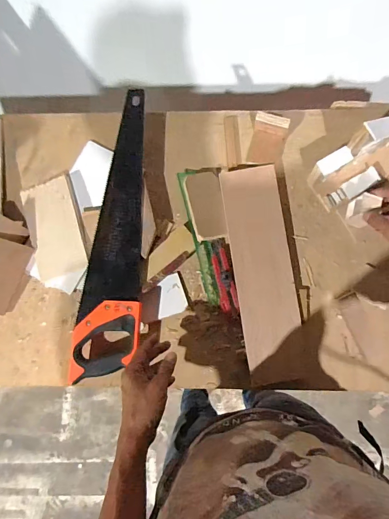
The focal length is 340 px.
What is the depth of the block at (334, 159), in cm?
56.6
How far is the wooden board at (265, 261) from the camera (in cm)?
59.7
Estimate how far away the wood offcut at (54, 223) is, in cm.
62.4
